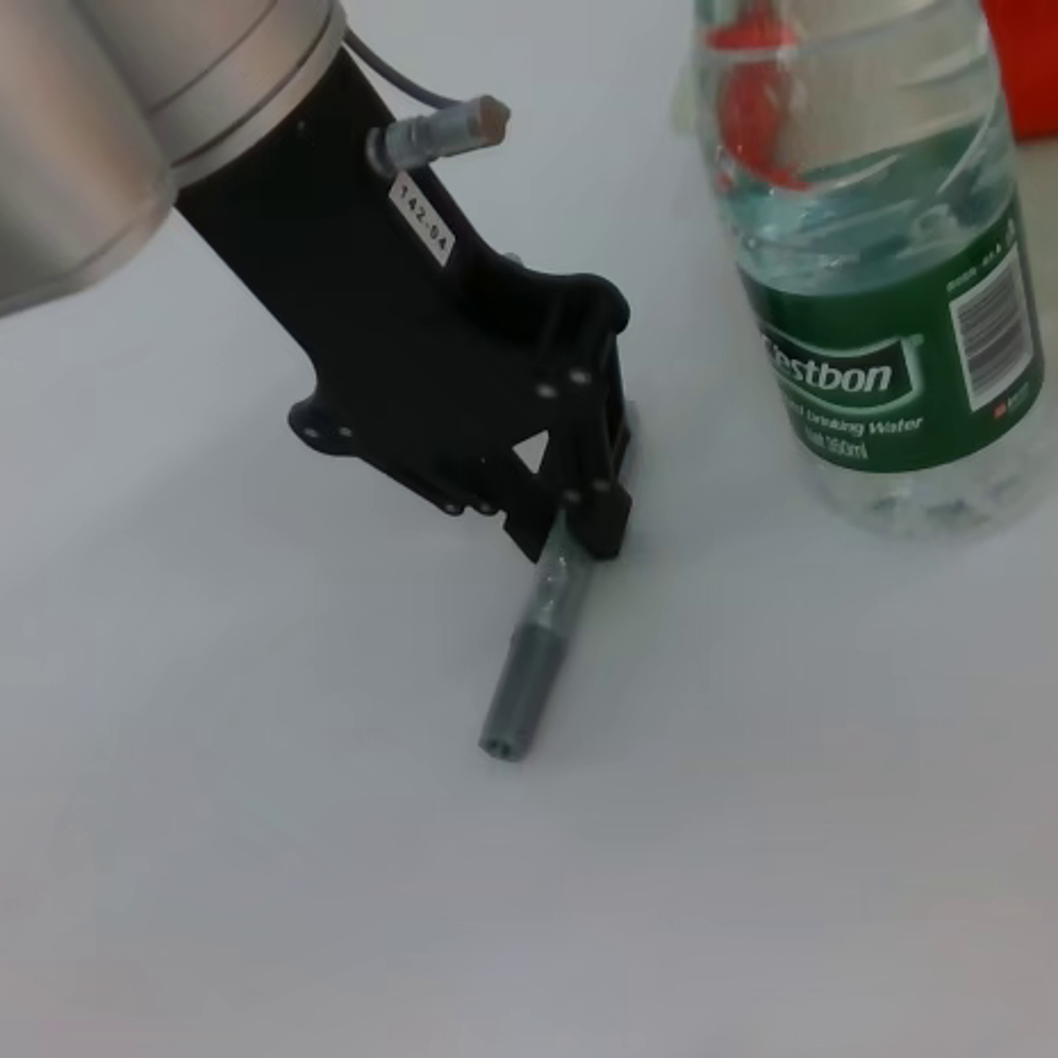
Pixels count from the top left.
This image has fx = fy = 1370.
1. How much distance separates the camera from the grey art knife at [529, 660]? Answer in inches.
roughly 13 in
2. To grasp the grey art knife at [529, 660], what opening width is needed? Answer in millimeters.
roughly 13 mm
